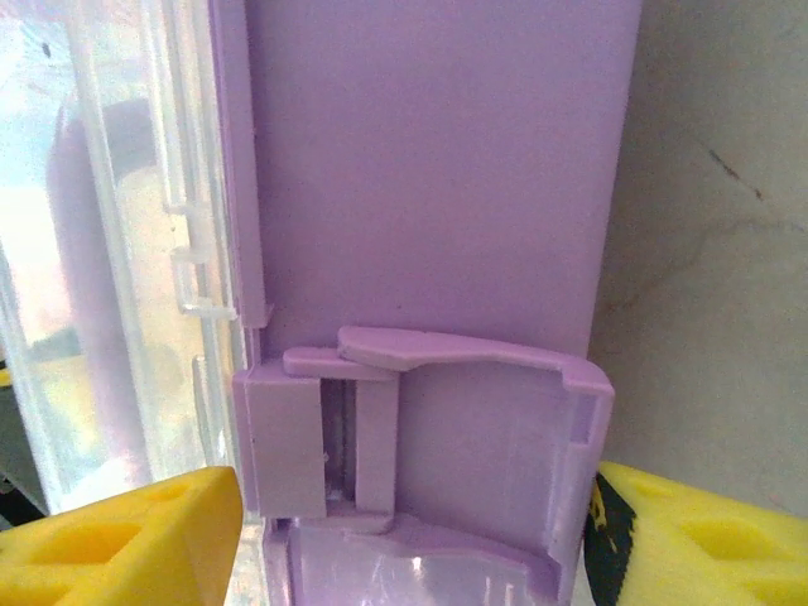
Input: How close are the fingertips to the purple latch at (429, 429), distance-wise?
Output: approximately 16 mm
